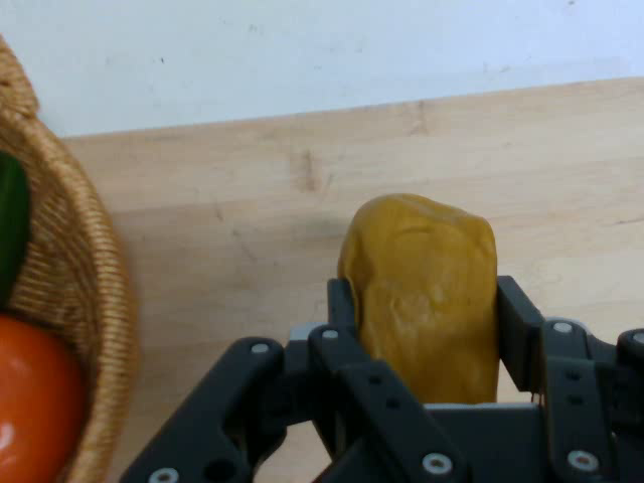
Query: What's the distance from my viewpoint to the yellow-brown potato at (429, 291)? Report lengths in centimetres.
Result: 17.4
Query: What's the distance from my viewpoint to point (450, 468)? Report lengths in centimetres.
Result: 9.1
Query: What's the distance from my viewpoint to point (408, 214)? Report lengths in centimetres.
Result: 19.1
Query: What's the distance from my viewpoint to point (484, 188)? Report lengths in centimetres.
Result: 31.6
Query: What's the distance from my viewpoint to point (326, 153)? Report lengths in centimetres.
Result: 32.2
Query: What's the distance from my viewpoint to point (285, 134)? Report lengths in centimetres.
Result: 32.4
